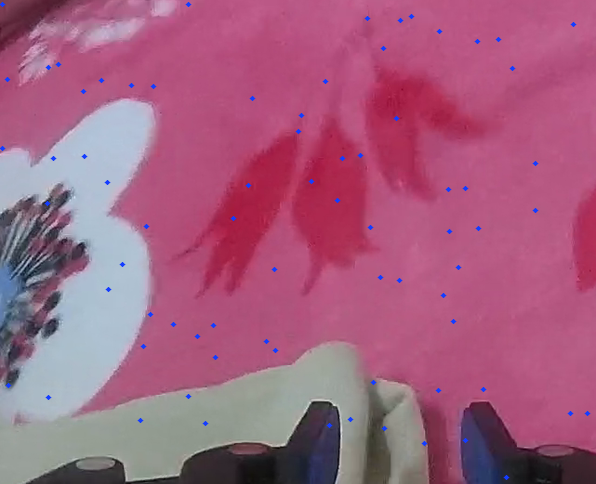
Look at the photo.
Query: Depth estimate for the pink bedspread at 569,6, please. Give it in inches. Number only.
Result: 11.4
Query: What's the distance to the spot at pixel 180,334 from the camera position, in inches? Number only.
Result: 11.3
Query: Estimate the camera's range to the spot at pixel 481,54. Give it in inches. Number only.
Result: 11.6
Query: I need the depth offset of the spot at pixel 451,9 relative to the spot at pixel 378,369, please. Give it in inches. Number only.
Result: 3.3
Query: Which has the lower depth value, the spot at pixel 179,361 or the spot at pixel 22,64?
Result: spot at pixel 179,361
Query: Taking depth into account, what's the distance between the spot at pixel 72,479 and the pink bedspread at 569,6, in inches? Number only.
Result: 11.4
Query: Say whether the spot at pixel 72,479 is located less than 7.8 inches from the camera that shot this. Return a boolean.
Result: true
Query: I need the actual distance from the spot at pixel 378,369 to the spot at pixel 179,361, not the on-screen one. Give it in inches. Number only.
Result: 3.5
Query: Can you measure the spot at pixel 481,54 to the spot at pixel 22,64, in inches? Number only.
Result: 14.1
